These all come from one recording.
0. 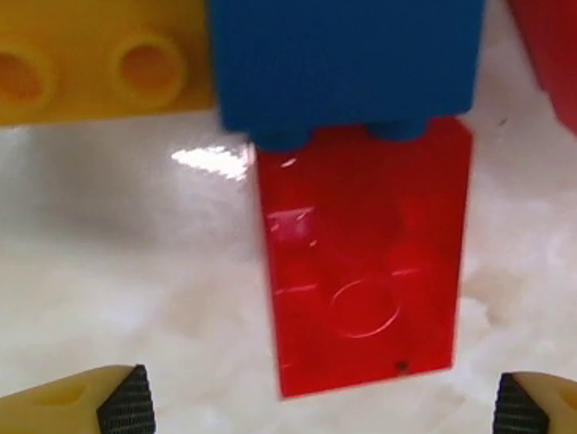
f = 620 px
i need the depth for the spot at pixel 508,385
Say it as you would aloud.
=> Eighty-nine millimetres.
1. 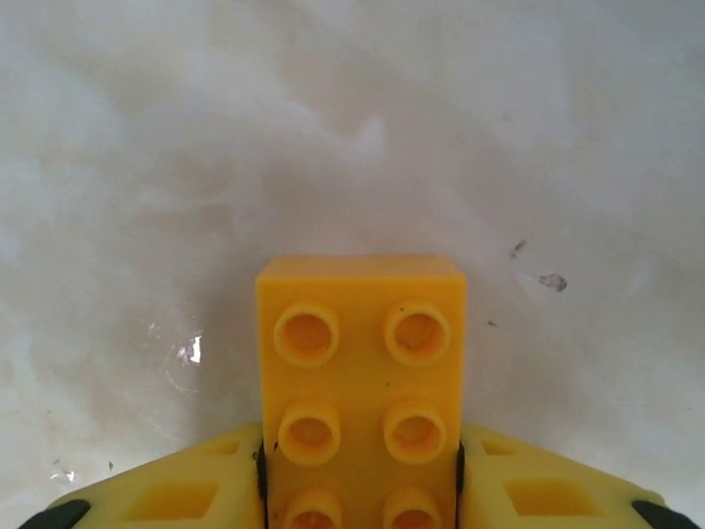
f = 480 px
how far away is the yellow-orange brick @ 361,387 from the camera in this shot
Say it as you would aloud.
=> Seventy-five millimetres.
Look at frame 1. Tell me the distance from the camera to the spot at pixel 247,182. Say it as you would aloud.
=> Eighty-seven millimetres.
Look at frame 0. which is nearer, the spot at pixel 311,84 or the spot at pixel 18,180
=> The spot at pixel 311,84.
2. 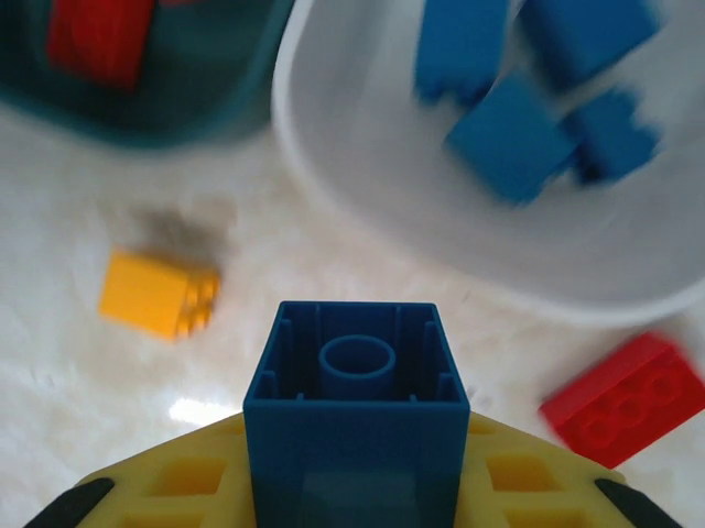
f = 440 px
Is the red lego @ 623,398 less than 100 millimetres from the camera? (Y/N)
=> N.
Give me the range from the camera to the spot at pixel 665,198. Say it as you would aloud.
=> One hundred ninety-three millimetres.
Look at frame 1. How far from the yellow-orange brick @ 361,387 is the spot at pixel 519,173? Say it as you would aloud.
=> Forty-eight millimetres.
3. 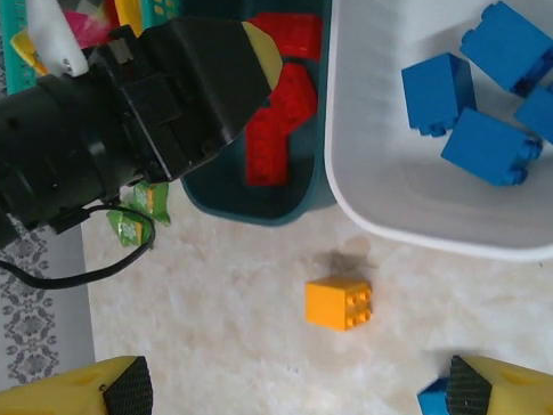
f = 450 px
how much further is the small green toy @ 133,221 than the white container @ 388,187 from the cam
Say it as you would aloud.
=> Two hundred sixty-five millimetres.
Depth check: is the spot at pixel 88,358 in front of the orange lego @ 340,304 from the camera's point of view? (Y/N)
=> N.
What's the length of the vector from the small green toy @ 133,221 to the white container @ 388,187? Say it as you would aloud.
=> Three hundred sixty-five millimetres.
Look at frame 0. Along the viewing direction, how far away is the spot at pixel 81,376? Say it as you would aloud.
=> Eighty-eight millimetres.
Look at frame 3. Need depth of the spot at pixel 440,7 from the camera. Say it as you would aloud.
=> Two hundred eighty-eight millimetres.
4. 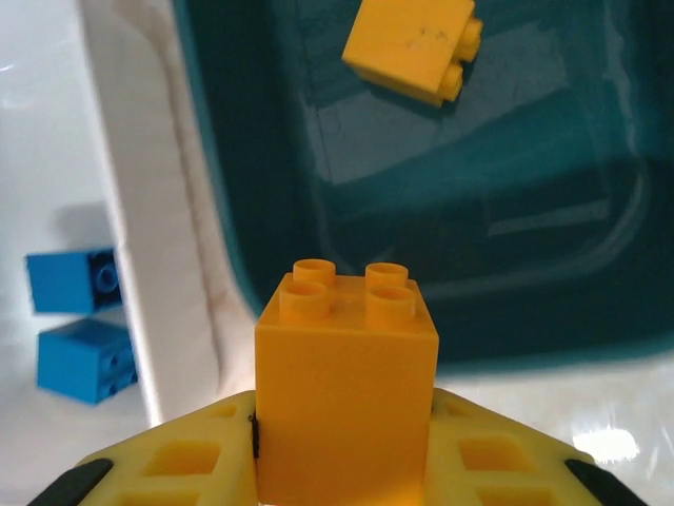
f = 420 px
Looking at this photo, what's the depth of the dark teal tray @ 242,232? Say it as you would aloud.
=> One hundred forty-seven millimetres.
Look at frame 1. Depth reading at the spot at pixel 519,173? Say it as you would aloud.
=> Eighty-seven millimetres.
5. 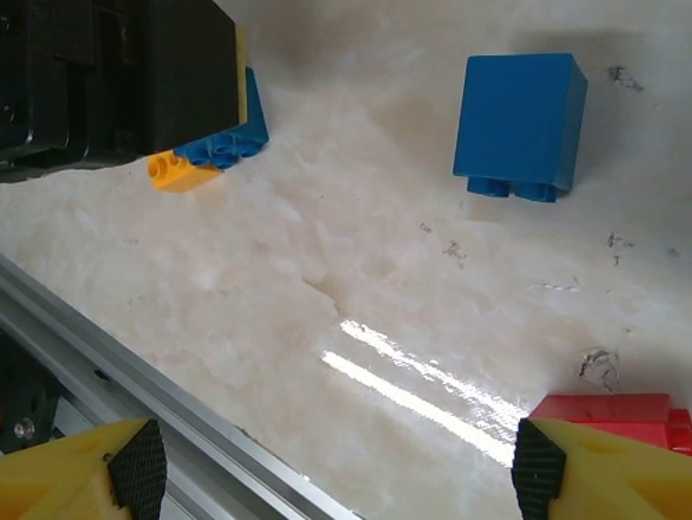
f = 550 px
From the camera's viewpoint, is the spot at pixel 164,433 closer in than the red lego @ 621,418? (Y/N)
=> N.
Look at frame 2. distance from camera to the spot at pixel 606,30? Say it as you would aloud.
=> One hundred fifty-seven millimetres.
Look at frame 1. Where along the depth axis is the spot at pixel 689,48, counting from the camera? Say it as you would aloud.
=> Eighty-three millimetres.
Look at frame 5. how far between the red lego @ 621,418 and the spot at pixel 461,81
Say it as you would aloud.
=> One hundred twenty-eight millimetres.
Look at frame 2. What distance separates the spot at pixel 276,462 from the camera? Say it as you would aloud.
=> Sixty-four millimetres.
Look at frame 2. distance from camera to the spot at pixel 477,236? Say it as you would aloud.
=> Two hundred three millimetres.
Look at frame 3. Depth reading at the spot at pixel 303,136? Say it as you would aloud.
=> Three hundred seventy-six millimetres.
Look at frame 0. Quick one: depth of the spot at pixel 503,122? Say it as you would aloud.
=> One hundred fourteen millimetres.
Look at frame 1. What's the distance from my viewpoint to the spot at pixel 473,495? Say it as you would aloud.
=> Sixty-six millimetres.
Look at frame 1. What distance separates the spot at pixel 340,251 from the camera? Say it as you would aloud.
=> Eighty-nine millimetres.
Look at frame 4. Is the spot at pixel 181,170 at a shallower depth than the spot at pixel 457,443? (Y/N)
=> N.
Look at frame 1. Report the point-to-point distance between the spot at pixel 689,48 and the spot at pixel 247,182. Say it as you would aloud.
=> Eighty-two millimetres.
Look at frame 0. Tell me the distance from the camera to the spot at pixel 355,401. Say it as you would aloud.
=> One hundred fifty millimetres.
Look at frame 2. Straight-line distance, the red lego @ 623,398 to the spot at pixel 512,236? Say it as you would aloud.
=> Eighty-four millimetres.
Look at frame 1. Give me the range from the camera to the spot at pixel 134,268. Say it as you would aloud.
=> Ninety millimetres.
